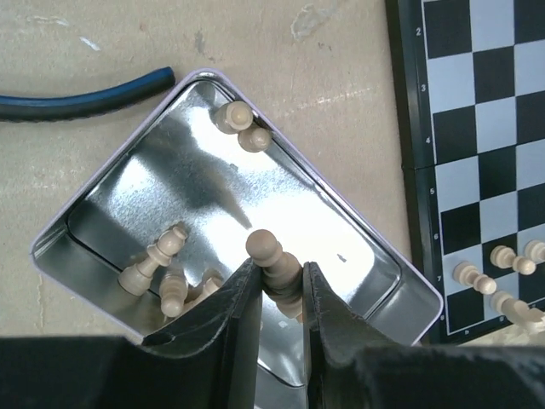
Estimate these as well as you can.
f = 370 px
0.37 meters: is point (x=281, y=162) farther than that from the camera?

no

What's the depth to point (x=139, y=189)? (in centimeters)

20.8 centimeters

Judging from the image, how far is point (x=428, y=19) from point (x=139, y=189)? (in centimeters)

19.2 centimeters

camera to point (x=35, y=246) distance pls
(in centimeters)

15.9 centimeters

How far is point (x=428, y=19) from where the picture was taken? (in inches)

8.1 inches

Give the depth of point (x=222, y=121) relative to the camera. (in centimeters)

19.0 centimeters

